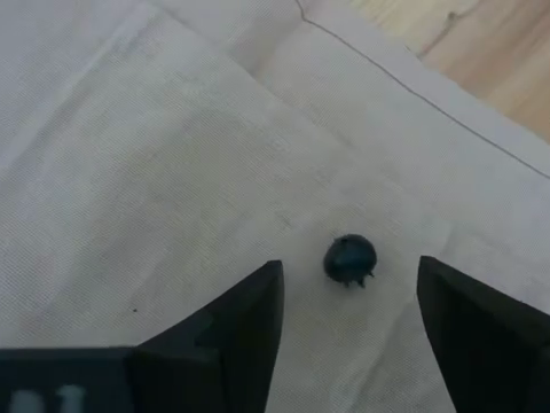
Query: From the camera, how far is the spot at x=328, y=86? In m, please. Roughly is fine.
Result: 0.12 m
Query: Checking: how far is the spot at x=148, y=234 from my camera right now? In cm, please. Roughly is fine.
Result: 11 cm
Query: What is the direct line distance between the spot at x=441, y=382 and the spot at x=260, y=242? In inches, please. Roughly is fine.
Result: 3 in
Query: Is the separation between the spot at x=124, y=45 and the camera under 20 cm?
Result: yes
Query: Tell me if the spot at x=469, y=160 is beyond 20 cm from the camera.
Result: no
